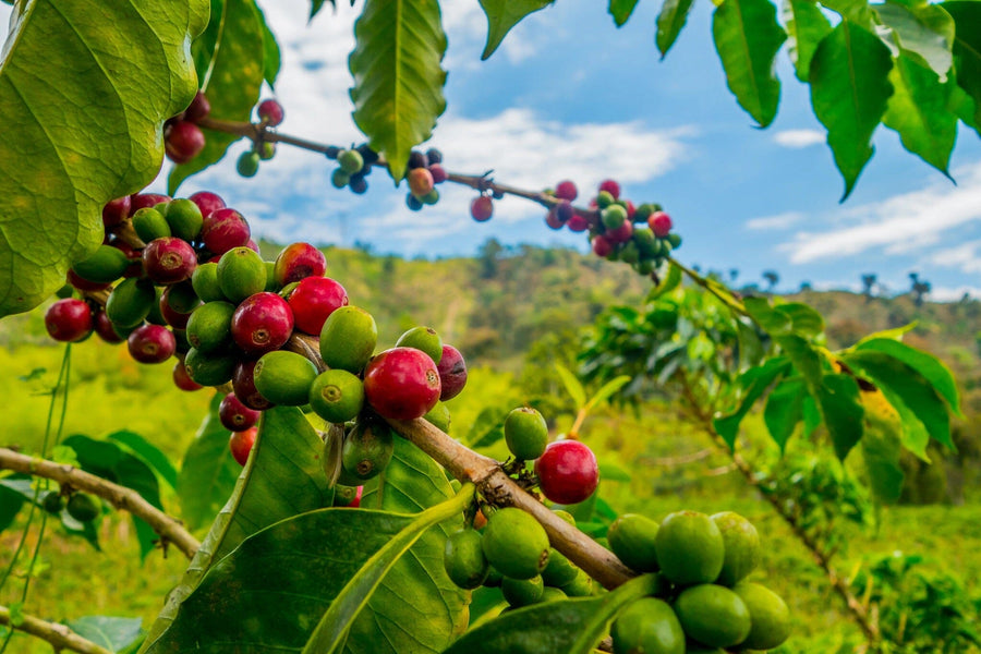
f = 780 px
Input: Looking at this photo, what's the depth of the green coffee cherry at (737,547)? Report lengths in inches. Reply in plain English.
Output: From the viewpoint of this photo, the green coffee cherry at (737,547) is 6.0 in away.
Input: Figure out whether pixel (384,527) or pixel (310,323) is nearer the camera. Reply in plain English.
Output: Depth-wise, of pixel (310,323) and pixel (384,527), the nearer is pixel (384,527).
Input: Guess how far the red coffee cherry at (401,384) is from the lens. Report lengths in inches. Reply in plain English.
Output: The distance between the lens and the red coffee cherry at (401,384) is 6.6 in.
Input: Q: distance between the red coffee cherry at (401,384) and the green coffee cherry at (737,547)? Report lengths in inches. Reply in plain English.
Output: The distance separating the red coffee cherry at (401,384) and the green coffee cherry at (737,547) is roughly 3.0 in.
